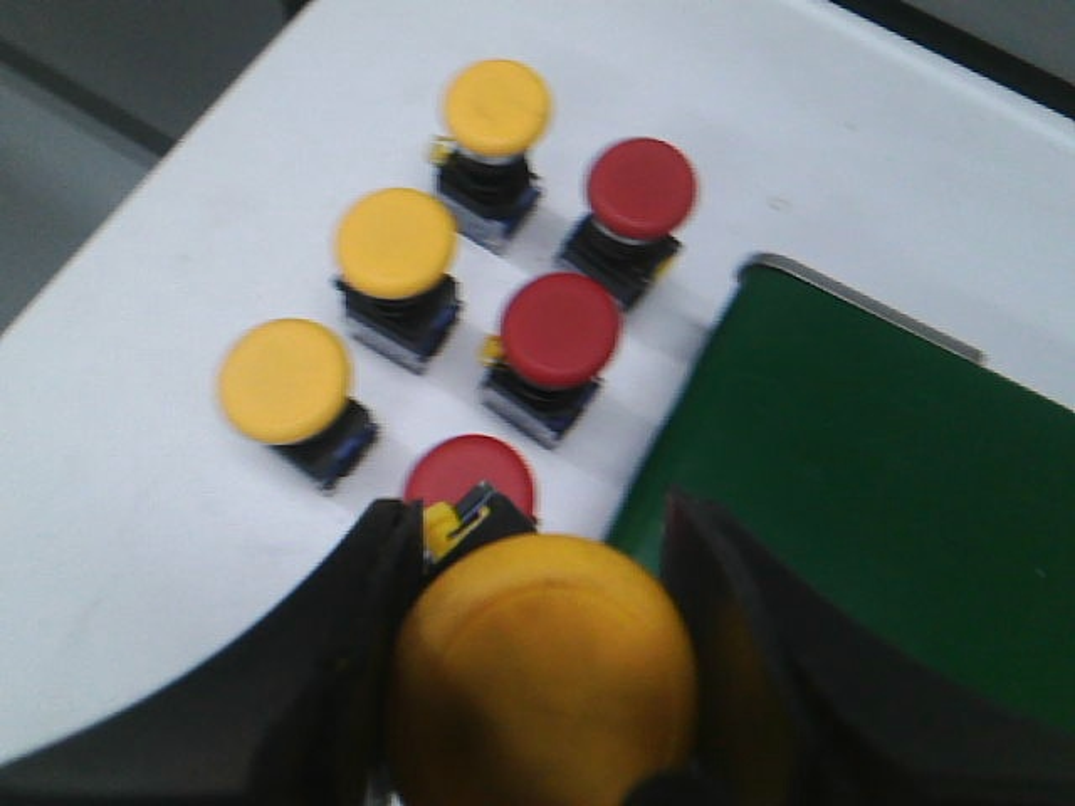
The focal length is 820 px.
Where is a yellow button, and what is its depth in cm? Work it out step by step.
Position in the image: (541, 664)
Edge pixels: (395, 669), (694, 669)
Size in the image = 694 − 395 = 299 px
Actual size ≈ 3.7 cm
Distance from the camera = focal length × actual size / size in the image = 820 × 3.7 / 299 = 10.1 cm
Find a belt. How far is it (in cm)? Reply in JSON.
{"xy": [874, 487], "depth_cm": 24.8}
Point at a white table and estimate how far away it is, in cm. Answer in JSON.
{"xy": [136, 487], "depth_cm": 30.0}
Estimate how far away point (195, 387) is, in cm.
31.5
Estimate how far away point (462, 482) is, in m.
0.234
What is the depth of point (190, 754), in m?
0.061
